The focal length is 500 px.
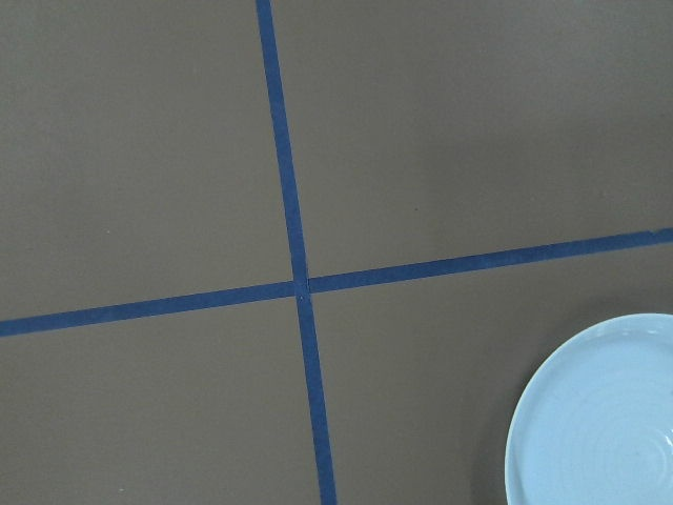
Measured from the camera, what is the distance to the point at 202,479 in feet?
1.059

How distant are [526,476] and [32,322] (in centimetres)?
34.2

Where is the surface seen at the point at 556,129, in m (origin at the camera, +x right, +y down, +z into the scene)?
(0.155, -0.093, 0.347)

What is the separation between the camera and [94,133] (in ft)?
1.142

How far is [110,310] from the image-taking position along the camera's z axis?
335mm

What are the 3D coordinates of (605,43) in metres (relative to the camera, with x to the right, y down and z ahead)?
(0.193, -0.156, 0.354)

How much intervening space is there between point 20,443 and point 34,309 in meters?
0.088

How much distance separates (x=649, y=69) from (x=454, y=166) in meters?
0.157

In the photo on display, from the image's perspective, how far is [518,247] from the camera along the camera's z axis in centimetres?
33.9

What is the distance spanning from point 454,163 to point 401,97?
61mm

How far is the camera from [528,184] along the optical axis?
13.54 inches

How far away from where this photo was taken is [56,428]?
1.070 ft

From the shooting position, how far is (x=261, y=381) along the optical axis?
1.083 feet

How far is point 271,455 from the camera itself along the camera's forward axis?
12.78 inches

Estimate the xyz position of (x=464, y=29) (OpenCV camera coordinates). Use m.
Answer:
(0.092, -0.166, 0.355)

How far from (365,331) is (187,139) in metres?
0.183

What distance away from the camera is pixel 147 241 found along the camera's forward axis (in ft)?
1.116

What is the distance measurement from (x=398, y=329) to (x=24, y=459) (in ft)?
0.855
